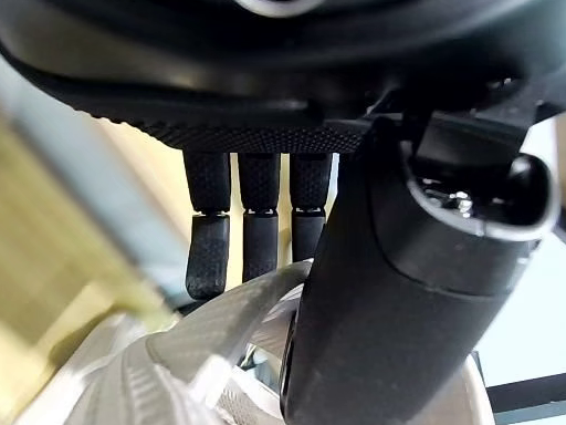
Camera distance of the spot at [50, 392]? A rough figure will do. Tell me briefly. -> About 427 millimeters from the camera.
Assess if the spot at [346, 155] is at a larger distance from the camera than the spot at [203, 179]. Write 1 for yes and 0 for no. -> 0
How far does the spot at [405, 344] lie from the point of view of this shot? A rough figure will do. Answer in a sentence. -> It's 63 millimeters away.
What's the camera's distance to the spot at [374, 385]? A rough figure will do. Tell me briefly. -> 71 millimeters from the camera.
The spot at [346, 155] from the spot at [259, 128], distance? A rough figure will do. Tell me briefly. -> Straight line: 52 millimeters.
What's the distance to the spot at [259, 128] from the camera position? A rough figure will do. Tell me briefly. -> About 73 millimeters.
